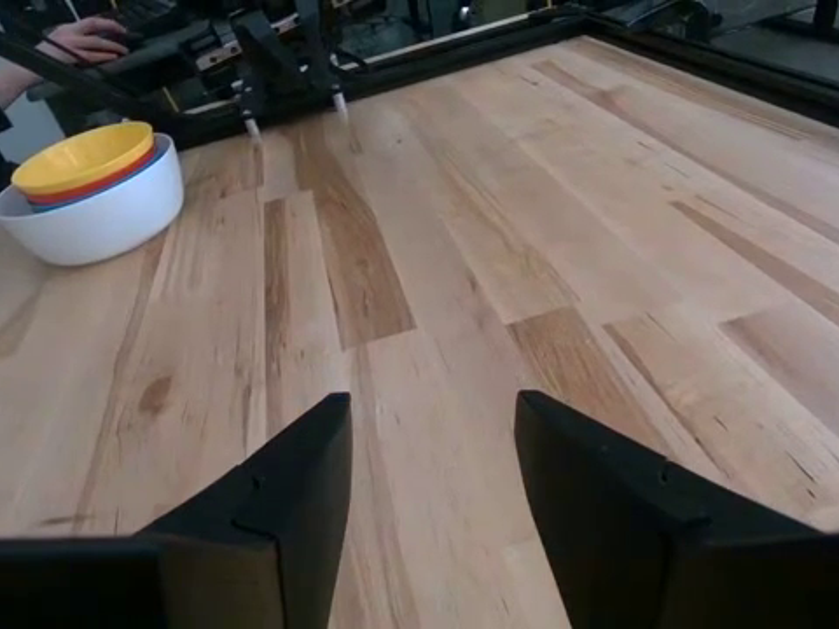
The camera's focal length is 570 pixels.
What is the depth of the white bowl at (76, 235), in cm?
44.9
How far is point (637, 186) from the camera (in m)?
0.391
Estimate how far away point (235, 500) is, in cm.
6.4
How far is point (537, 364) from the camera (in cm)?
28.2
